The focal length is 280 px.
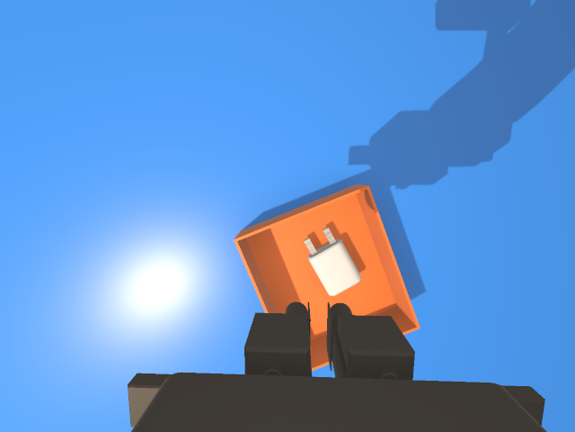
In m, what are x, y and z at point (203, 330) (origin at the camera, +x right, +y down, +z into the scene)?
(-0.092, 0.125, 0.301)

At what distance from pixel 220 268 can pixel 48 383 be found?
23.1 cm

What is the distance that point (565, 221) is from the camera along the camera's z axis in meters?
0.30

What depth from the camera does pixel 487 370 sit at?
0.32 meters

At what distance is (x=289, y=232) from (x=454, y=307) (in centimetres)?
20.3

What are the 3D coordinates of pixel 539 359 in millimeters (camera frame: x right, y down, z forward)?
(290, 165, 318)

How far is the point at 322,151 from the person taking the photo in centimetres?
28.3

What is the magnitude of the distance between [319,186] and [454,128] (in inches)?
5.94

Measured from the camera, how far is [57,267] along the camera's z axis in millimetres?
288

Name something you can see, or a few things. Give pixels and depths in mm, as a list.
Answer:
- tray (297, 280): 295 mm
- charger (333, 265): 273 mm

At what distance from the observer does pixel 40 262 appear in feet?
0.94

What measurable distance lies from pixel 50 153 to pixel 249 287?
9.46 inches

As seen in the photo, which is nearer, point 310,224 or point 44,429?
point 310,224

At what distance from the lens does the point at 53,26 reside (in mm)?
261

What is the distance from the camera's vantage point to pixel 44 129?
0.27 meters

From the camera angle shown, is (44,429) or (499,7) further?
(44,429)

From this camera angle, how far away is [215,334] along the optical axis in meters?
0.30
